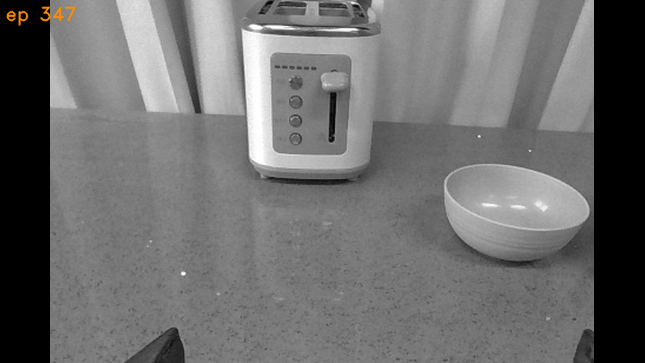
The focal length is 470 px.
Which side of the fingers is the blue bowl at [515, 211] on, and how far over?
right by 0.190 m
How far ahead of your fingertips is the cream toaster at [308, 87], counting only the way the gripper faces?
~0.445 m
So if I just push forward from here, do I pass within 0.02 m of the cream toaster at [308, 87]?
no
